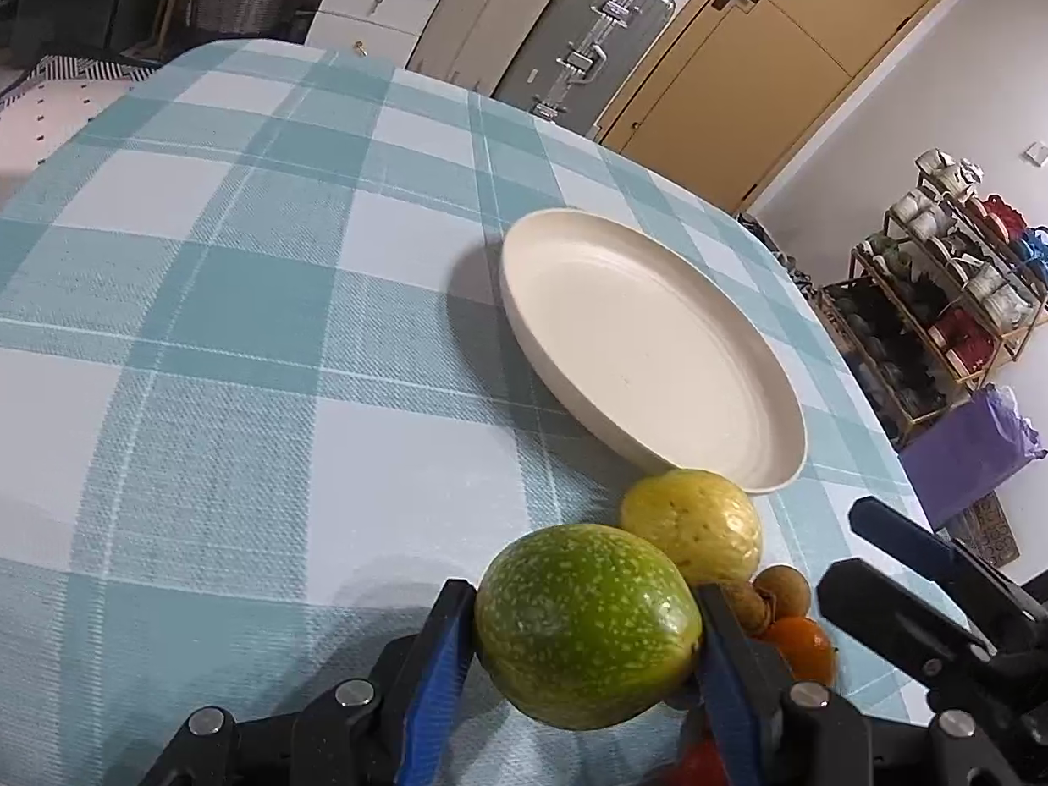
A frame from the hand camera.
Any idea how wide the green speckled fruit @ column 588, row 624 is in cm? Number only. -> 4.6
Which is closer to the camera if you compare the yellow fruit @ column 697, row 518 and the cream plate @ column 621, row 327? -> yellow fruit
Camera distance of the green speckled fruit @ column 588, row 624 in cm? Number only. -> 9.5
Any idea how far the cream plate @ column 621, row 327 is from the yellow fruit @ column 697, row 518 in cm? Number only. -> 17.3
